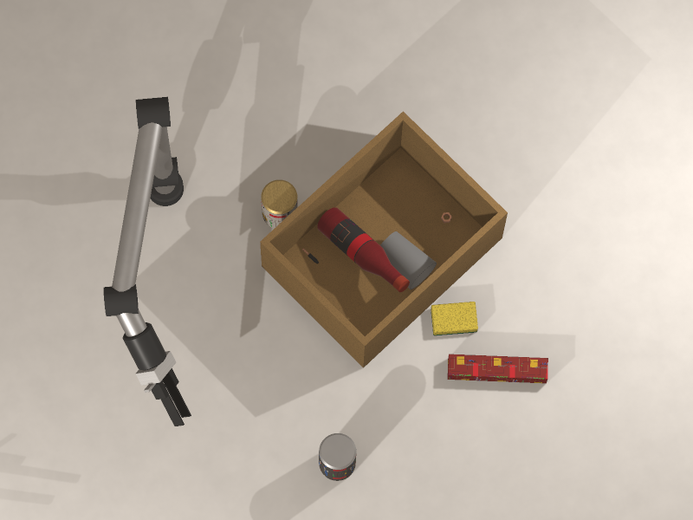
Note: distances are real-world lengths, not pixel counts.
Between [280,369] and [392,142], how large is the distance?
52.1 cm

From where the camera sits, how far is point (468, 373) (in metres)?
5.485

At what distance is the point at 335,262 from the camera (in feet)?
18.326

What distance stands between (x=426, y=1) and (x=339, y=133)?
35.0 cm

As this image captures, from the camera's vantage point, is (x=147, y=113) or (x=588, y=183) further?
(x=588, y=183)

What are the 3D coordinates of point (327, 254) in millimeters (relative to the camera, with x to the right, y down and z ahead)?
(-40, -12, 5591)

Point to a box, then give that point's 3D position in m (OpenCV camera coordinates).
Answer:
[497, 368], at (0.306, 0.220, 5.489)

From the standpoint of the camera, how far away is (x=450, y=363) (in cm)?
549.1

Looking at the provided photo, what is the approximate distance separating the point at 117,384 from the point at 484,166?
0.887 meters

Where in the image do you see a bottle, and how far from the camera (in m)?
(359, 247), 5.505 m

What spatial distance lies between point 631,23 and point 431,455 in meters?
1.031

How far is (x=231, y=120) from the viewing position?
5.678 m

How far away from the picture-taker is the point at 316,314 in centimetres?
550.0

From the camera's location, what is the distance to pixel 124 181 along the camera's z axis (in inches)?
221.88

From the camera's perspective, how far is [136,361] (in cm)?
527.2

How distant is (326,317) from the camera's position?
5.452 meters

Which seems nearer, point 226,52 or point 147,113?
point 147,113

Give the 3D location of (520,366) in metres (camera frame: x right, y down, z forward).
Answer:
(0.351, 0.215, 5.491)
